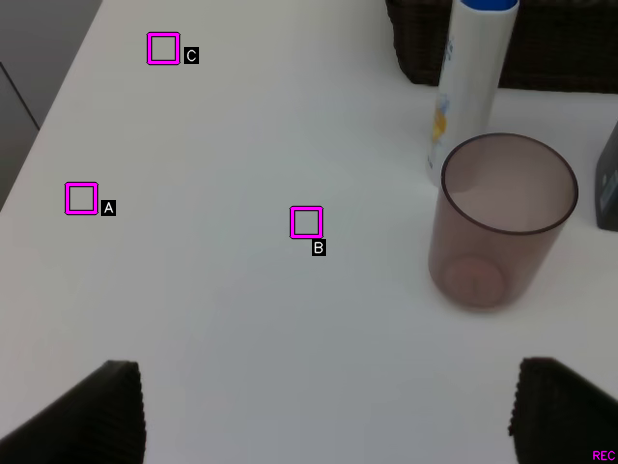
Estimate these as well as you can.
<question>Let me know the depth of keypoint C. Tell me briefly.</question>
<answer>It's roughly 22.0 inches from the lens.</answer>
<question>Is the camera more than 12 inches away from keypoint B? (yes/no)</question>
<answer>yes</answer>
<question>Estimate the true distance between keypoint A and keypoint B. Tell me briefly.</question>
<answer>It's about 6.9 inches.</answer>
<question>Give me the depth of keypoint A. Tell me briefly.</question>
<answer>Close to 17.9 inches.</answer>
